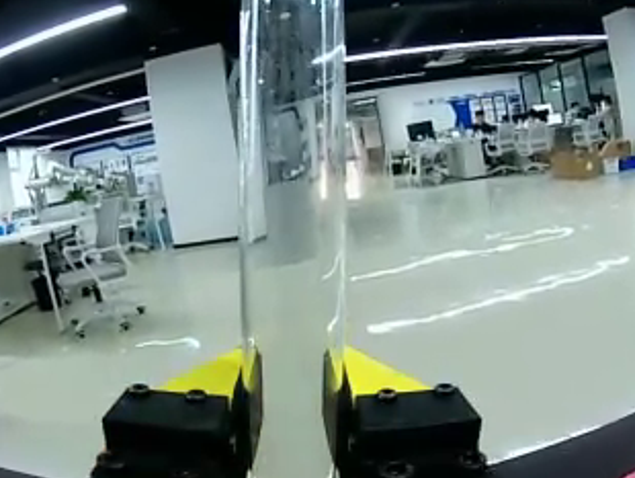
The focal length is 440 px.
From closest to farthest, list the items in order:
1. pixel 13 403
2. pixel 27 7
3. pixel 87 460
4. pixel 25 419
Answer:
pixel 87 460, pixel 25 419, pixel 13 403, pixel 27 7

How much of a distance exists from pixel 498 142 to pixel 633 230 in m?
2.89

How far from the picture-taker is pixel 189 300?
3195mm

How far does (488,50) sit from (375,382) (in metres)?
5.96

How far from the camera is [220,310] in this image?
2935 mm

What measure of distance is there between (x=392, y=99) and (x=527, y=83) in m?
2.04

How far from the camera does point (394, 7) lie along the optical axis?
4.48 m

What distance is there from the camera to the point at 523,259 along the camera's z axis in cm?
293.3

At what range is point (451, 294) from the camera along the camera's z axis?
2.61 meters

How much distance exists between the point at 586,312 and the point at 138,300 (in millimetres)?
3197

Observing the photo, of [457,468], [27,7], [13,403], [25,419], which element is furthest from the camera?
[27,7]

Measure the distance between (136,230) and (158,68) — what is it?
2.03m

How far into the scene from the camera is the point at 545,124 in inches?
210.31

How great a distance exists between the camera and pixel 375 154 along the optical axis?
5.44 metres

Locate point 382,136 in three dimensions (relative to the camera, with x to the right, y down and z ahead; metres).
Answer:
(0.824, -1.292, 5.357)

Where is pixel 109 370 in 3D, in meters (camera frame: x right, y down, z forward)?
(-1.132, 0.750, 2.125)

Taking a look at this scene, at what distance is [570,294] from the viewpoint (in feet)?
7.38

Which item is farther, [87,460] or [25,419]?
[25,419]

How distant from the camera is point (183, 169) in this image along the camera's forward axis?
192.80 inches

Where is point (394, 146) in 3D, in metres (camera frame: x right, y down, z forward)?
(0.988, -1.170, 5.407)

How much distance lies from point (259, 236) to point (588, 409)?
1.72 m

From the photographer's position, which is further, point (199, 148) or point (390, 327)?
point (199, 148)
